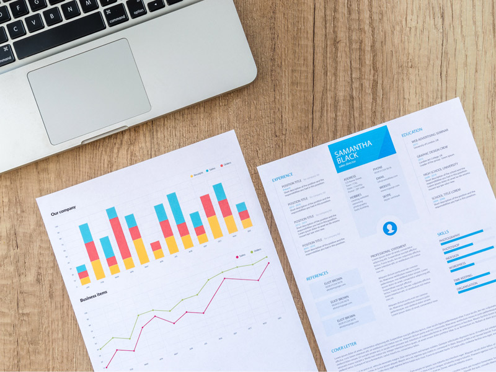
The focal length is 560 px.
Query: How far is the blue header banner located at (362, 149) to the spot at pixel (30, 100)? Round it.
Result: Around 33 cm, point to point.
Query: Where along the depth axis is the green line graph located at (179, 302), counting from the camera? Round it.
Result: 56 cm, roughly.
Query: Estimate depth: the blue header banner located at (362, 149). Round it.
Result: I'd say 56 cm.
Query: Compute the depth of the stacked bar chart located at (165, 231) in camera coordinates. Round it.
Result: It's 57 cm away.
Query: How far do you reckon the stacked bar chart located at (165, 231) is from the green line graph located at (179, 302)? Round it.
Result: Best guess: 7 cm.
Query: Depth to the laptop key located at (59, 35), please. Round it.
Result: Somewhere near 53 cm.
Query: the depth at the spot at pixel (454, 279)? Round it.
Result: Maybe 55 cm.
